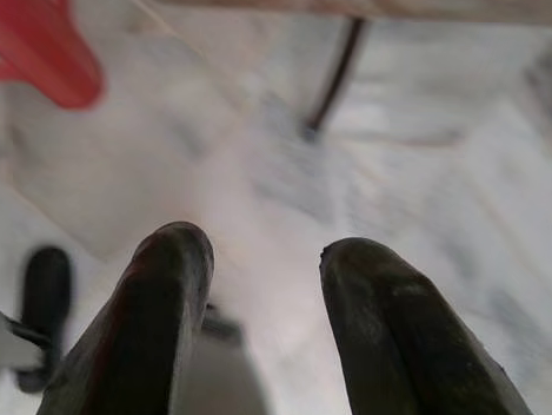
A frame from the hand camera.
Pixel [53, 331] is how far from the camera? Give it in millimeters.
597 millimeters
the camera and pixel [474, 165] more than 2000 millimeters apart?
no
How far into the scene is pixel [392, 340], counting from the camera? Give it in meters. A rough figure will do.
0.07 meters
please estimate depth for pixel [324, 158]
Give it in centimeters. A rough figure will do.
69 centimeters
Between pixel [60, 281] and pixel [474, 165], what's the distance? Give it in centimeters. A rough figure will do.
62 centimeters
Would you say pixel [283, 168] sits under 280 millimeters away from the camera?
no
